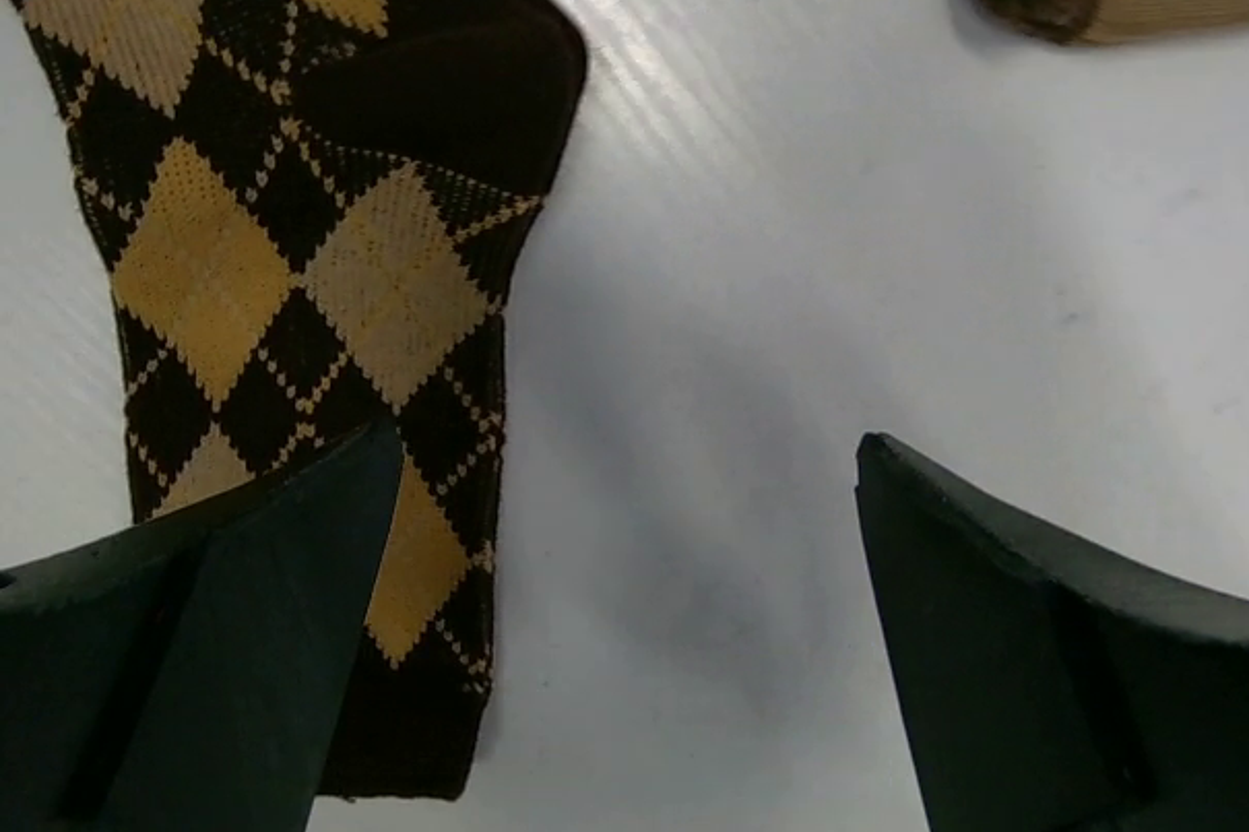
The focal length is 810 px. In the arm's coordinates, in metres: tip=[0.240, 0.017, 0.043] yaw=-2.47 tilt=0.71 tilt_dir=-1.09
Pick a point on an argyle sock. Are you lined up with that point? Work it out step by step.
Argyle sock: at (314, 87)
Going straight down, the gripper lands at: (606, 394)
Gap right in the picture ~ -0.057 m
Gap up in the picture ~ 0.065 m
Picture right, in the arm's axes = (cos(yaw), sin(yaw)) = (cos(-2.47), sin(-2.47)) = (-0.783, -0.622)
Picture up, in the arm's axes = (-sin(yaw), cos(yaw)) = (0.622, -0.783)
Move = gap right * picture right + gap up * picture up = -0.057 * (-0.783, -0.622) + 0.065 * (0.622, -0.783) = (0.085, -0.015) m
Target = tip + move = (0.240, 0.017) + (0.085, -0.015) = (0.325, 0.002) m
Length of the move = sqrt(0.085**2 + (-0.015)**2) = 0.086 m
Lined up (within 0.02 m)? 0.086 >= 0.02, so no
